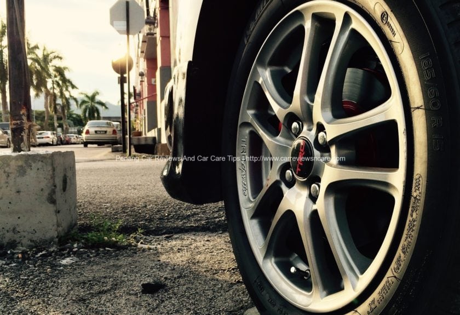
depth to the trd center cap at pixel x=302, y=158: 0.884m
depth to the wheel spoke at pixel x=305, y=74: 0.887m
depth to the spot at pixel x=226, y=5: 0.910m
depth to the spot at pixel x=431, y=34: 0.851m
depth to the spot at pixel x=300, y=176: 0.885m
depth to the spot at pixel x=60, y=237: 0.975m
